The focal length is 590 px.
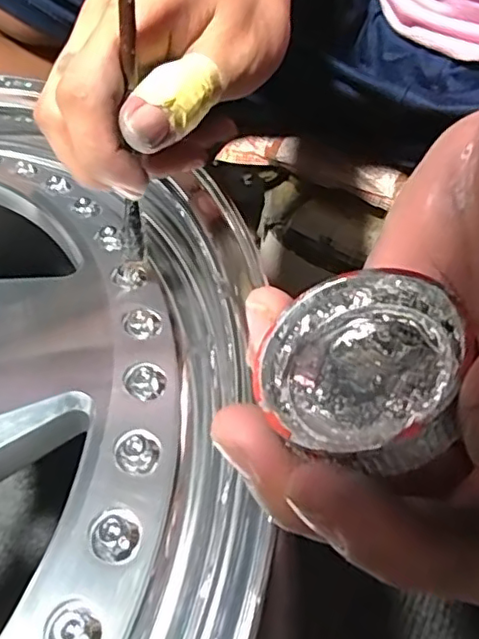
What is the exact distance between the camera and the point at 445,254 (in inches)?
6.79

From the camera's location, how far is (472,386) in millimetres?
108

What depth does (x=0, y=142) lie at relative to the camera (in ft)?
1.133

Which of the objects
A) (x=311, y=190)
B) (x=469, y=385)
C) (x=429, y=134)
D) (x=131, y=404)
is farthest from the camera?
(x=311, y=190)

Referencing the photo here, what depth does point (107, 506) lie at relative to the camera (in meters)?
0.210

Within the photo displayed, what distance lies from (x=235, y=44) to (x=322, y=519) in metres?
0.175

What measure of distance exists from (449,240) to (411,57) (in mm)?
248

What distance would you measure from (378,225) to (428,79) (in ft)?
0.435

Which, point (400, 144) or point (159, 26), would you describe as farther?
point (400, 144)

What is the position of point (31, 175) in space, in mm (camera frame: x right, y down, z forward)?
(-118, -81, 320)

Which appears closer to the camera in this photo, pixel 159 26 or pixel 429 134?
pixel 159 26

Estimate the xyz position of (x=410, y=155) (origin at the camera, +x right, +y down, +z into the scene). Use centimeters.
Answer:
(12.4, -12.0, 42.5)

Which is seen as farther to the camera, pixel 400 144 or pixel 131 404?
pixel 400 144

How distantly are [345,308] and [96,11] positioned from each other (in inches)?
6.16

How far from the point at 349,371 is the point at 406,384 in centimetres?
1.3

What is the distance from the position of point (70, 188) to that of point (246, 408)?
22.9 centimetres

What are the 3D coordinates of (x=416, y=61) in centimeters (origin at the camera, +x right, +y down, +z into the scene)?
(11.3, -16.5, 36.5)

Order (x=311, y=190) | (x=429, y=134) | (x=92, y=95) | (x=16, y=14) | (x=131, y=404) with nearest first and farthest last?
1. (x=92, y=95)
2. (x=131, y=404)
3. (x=16, y=14)
4. (x=429, y=134)
5. (x=311, y=190)

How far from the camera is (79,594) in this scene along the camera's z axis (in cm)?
19.5

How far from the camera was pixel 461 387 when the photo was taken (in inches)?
4.31

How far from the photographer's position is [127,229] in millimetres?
243

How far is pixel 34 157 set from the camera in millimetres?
329

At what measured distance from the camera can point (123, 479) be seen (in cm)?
21.6
